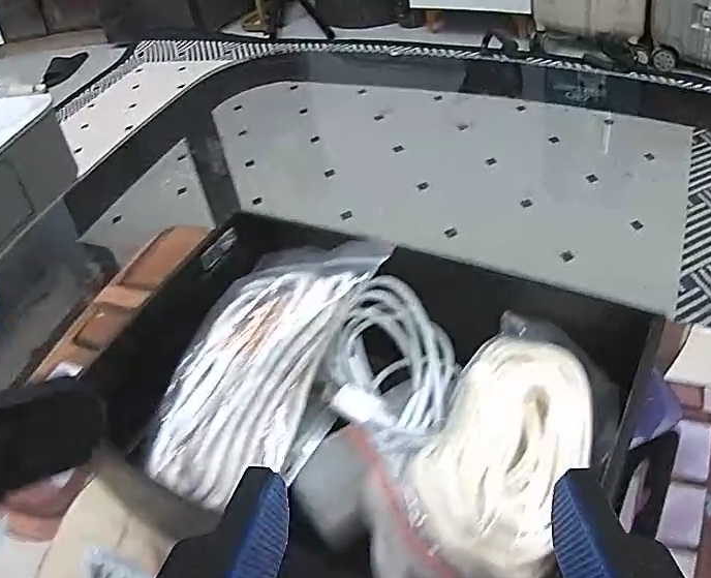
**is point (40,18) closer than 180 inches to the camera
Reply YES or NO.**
YES

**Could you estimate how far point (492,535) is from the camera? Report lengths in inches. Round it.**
about 6 inches

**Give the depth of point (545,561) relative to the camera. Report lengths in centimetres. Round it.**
about 15 centimetres

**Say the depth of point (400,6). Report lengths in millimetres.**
about 1732 millimetres

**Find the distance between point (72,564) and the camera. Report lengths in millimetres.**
about 228 millimetres

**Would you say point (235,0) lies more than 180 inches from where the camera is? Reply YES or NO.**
NO

